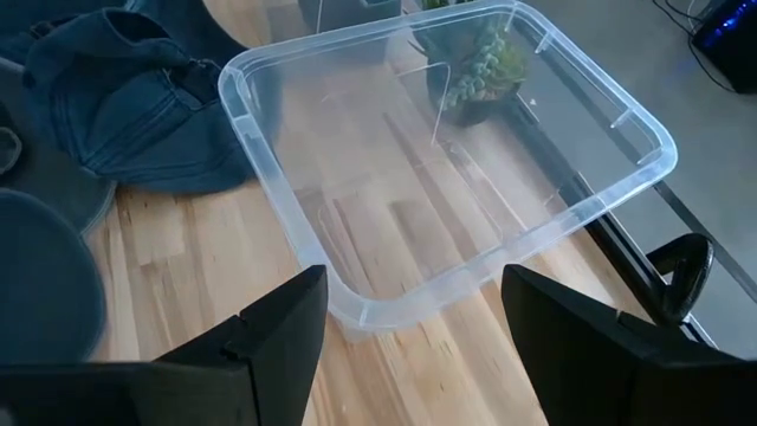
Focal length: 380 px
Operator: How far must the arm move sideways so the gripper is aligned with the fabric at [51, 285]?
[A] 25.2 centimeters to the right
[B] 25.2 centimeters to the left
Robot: B
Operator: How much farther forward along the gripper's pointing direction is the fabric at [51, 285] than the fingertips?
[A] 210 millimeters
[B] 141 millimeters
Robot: B
